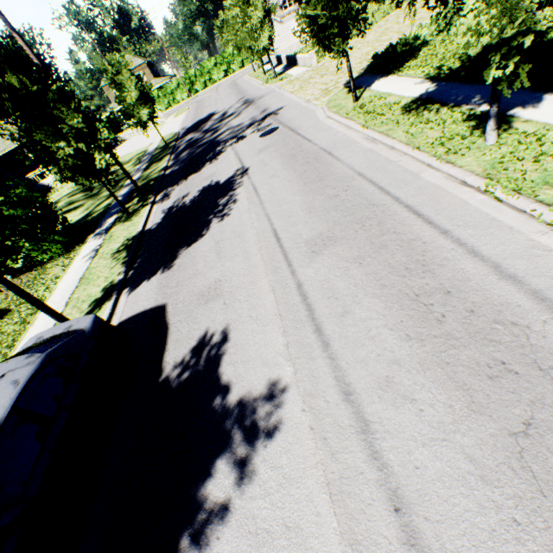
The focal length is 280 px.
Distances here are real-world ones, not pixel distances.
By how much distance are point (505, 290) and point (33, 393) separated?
21.9ft

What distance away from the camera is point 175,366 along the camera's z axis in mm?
5145

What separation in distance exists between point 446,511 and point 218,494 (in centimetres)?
247

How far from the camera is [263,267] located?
621cm

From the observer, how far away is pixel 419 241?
16.2 feet

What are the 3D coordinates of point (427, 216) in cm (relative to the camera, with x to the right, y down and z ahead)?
(289, -115, 530)

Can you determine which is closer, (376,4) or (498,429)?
(498,429)

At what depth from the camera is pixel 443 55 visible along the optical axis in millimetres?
10703

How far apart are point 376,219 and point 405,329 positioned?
2.78 metres

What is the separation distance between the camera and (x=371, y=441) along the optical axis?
3.14 m

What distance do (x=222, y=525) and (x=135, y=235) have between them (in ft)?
32.8

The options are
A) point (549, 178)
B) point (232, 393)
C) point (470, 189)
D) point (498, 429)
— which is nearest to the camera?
point (498, 429)

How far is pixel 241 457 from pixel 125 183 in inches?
777

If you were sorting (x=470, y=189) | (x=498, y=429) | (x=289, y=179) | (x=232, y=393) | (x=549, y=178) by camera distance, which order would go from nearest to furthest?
(x=498, y=429) → (x=232, y=393) → (x=549, y=178) → (x=470, y=189) → (x=289, y=179)

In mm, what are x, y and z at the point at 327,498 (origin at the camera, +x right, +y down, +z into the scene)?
(537, 2362, 2936)

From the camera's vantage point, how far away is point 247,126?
53.8 feet

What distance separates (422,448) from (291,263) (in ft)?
12.6

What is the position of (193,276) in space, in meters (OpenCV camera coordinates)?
(-2.14, 0.01, 7.11)

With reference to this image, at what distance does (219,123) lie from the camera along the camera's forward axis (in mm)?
20766

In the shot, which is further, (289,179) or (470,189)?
(289,179)

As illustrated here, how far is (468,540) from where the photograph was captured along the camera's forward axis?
2.37 m

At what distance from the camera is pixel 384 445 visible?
306cm

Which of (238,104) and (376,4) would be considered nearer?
(376,4)
